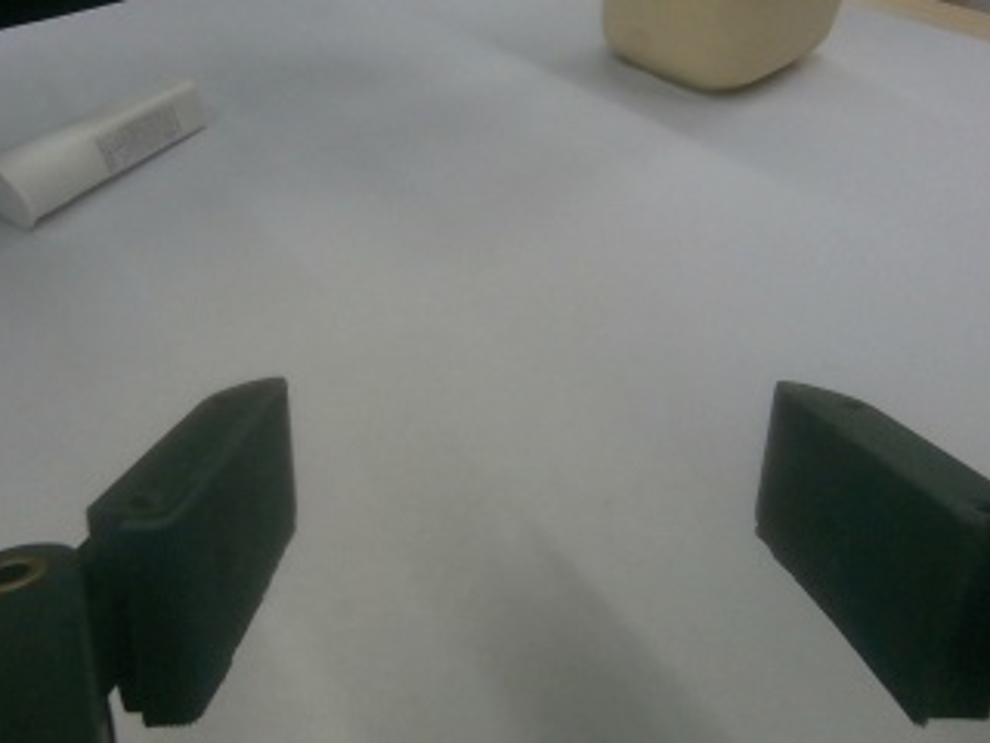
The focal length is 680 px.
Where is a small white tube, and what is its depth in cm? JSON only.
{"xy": [44, 171], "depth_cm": 24.3}
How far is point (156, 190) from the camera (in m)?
0.261
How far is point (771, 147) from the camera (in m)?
0.261
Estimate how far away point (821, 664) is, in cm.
13.2
